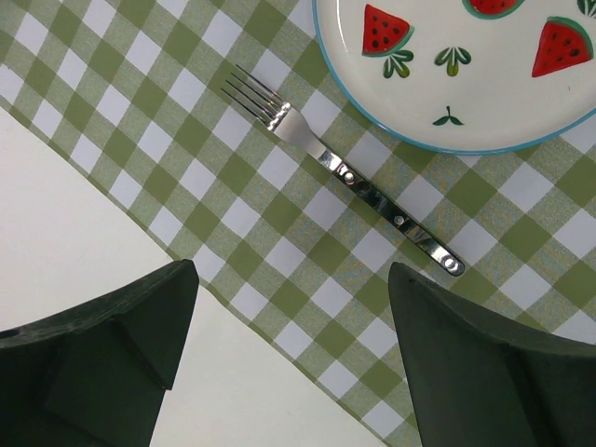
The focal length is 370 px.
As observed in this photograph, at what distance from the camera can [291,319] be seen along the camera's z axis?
296mm

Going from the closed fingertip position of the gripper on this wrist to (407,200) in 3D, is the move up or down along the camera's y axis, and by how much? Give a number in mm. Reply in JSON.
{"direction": "up", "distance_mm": 35}

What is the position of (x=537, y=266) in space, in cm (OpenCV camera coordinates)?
(16.3, 2.8, 24.9)

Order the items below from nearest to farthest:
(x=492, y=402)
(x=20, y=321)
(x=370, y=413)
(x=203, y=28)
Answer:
(x=492, y=402) < (x=203, y=28) < (x=370, y=413) < (x=20, y=321)

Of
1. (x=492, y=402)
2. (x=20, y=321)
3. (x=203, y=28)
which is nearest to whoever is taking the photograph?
(x=492, y=402)

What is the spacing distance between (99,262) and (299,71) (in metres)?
0.242

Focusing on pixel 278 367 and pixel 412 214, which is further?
pixel 278 367

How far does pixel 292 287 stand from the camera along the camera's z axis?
0.291 m

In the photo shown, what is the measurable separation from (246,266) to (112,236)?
0.421 ft

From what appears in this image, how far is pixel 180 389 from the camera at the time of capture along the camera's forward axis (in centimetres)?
33.2

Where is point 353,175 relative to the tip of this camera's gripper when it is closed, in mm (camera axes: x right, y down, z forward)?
(41, -52, 107)

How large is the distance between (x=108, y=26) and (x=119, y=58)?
26 mm

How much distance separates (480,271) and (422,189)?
0.236ft

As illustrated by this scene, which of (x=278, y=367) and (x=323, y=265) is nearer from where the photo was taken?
(x=323, y=265)

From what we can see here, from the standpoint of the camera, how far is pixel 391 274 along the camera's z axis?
0.144 metres

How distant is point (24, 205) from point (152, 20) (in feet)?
0.686

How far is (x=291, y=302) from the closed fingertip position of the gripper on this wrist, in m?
0.150

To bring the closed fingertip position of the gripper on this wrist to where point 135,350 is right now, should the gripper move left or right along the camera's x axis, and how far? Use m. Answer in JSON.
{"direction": "left", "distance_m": 0.040}

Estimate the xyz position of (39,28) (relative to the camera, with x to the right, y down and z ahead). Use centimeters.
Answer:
(-22.1, -16.7, 30.4)

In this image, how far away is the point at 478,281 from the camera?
260mm

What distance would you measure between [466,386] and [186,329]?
0.325 ft

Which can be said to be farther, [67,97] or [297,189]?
[67,97]

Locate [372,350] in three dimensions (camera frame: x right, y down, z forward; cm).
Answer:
(5.5, 9.7, 28.5)

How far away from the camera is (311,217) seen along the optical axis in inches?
10.94

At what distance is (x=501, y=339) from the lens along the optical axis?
0.233 ft

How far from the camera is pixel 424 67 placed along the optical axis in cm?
23.8

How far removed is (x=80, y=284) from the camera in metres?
0.338
